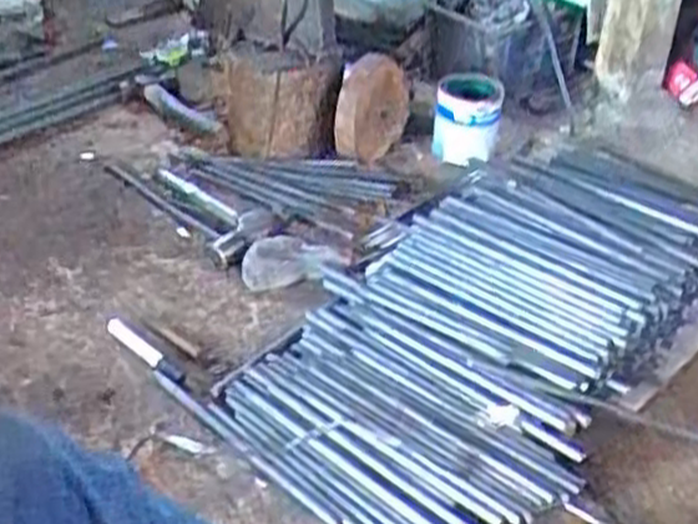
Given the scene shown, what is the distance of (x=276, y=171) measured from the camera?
1453 millimetres

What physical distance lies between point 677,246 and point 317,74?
58.4cm

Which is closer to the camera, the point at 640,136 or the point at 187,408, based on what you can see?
the point at 187,408

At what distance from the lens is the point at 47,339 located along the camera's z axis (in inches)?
46.66

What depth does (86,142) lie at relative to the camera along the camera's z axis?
1.531m

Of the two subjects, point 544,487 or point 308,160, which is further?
point 308,160

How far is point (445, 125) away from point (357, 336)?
51.6 cm

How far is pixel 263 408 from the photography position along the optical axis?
1061mm

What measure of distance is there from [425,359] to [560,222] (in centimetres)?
29.6

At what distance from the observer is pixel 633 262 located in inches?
47.65

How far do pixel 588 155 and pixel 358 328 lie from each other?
0.725m

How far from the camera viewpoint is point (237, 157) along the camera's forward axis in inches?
55.65

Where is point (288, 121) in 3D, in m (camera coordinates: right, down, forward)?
(-0.093, -0.215, 1.438)

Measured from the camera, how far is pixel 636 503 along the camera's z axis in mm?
979

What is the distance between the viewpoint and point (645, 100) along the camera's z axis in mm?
1773

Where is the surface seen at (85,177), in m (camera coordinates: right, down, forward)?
(-0.433, -0.138, 1.545)

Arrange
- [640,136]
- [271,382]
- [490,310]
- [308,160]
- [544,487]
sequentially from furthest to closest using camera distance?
[640,136]
[308,160]
[490,310]
[271,382]
[544,487]

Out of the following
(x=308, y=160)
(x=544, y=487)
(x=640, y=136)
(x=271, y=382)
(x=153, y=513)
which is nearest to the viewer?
(x=153, y=513)

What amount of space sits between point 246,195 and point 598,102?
70.9cm

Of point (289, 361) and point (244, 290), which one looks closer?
point (289, 361)

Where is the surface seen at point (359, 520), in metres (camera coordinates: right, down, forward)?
(0.011, 0.257, 0.933)

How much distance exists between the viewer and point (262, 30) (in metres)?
1.497

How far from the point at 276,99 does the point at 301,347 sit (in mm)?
444
